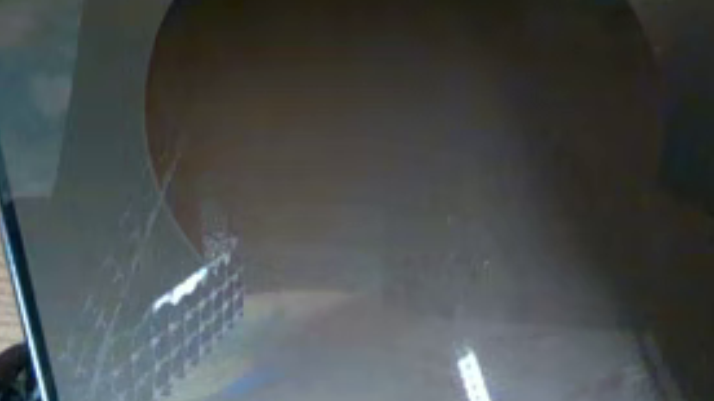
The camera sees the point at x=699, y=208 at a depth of 79 mm.
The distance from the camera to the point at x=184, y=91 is 79 mm.
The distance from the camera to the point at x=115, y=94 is 79 mm.
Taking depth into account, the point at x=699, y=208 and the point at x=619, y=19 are 21 mm apart.
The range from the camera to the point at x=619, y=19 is 72 mm.
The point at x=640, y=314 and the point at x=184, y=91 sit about 50 mm from each other.
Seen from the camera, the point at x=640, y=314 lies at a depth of 85 mm.
